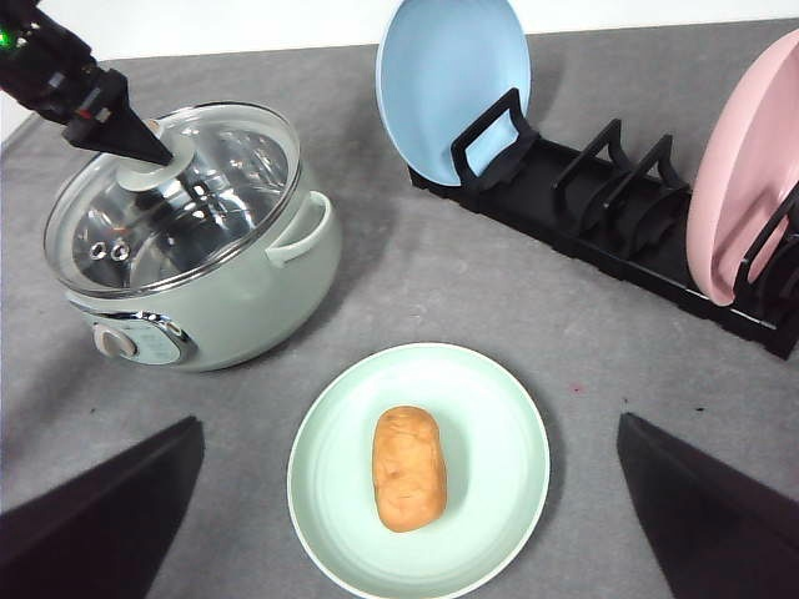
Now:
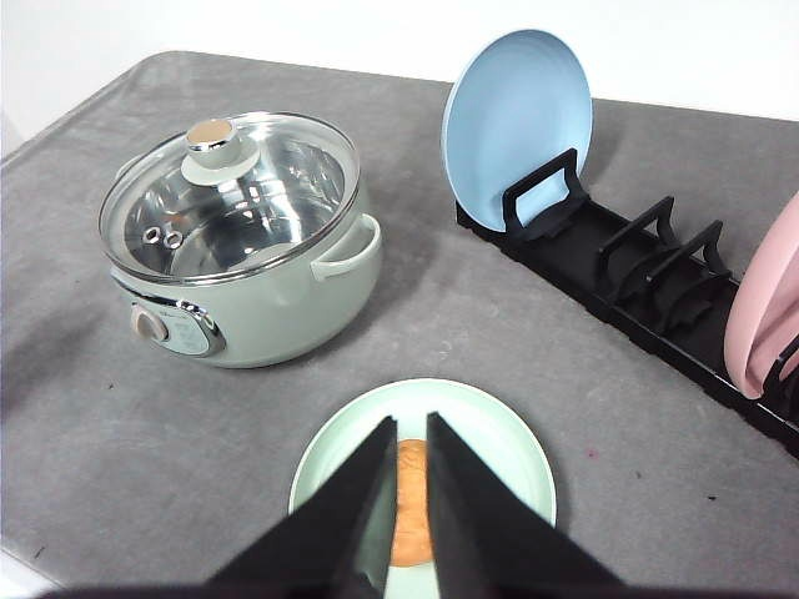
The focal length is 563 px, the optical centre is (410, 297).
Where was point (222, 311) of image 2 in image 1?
[186, 314]
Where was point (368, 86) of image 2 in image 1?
[302, 62]
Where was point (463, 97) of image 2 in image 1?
[392, 55]
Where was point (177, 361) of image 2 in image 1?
[155, 373]
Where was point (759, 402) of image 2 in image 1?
[732, 307]
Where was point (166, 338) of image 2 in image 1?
[136, 352]
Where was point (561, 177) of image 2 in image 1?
[507, 120]
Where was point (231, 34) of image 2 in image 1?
[153, 33]
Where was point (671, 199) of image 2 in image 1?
[618, 121]
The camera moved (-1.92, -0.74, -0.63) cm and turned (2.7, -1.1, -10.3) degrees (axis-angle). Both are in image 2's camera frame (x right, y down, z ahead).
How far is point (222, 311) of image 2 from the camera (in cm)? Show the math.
Match in image 1: (186, 314)
Lens distortion: small
With the camera's turn undone = (186, 314) rotated by (-2.7, 1.1, 10.3) degrees = (196, 301)
Parallax in x = 196 − 222 = -26 px
Pixels from centre = 196 − 410 = -214 px
Depth = (focal length × move right − pixels from centre × move ahead) / parallax = (563 × (-1.92) − (-214) × (-0.63)) / (-26) = (-1080.96 − 134.82) / (-26) = -1215.78 / (-26) = 46.8 cm
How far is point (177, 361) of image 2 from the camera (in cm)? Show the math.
Match in image 1: (155, 373)
Lens distortion: small
With the camera's turn undone = (155, 373) rotated by (-2.7, 1.1, 10.3) degrees = (155, 353)
Parallax in x = 155 − 177 = -22 px
Pixels from centre = 155 − 410 = -255 px
Depth = (focal length × move right − pixels from centre × move ahead) / parallax = (563 × (-1.92) − (-255) × (-0.63)) / (-22) = (-1080.96 − 160.65) / (-22) = -1241.61 / (-22) = 56.4 cm
